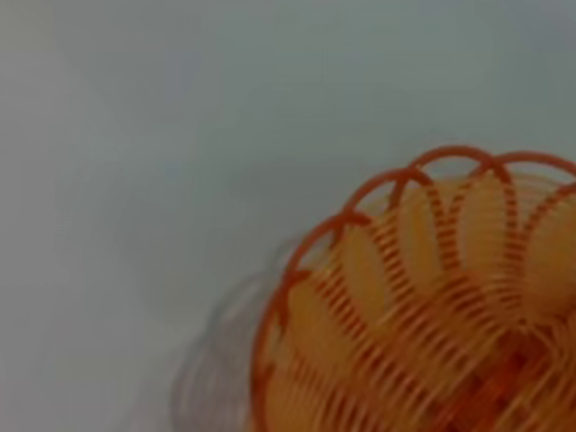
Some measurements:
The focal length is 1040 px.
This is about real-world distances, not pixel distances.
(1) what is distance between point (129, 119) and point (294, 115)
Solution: Around 6.1 centimetres.
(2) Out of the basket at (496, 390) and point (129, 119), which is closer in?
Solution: It looks like the basket at (496, 390) is nearer.
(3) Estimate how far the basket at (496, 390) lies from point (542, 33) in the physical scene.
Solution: Around 20.5 centimetres.
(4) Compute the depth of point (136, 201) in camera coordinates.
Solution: Depth: 34.6 centimetres.
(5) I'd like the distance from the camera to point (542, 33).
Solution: About 46.3 centimetres from the camera.
